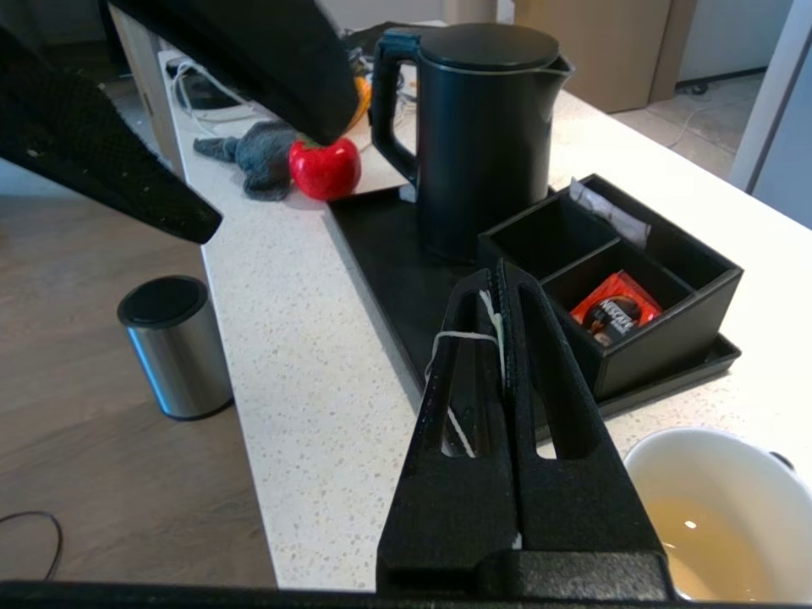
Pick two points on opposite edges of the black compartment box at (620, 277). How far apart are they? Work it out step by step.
Actual size ≈ 18.4 cm
Edges: (551, 196), (696, 366)
Apparent size = sqrt((696 - 551)^2 + (366 - 196)^2) = 223 px
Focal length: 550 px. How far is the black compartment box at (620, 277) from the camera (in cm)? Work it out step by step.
Depth = focal length * actual size / apparent size = 550 * 18.4 / 223 = 45.4 cm
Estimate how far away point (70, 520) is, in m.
1.265
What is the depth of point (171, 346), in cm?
134.0
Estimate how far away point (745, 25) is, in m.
3.131
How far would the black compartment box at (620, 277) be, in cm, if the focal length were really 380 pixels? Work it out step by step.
Depth = focal length * actual size / apparent size = 380 * 18.4 / 223 = 31.4 cm
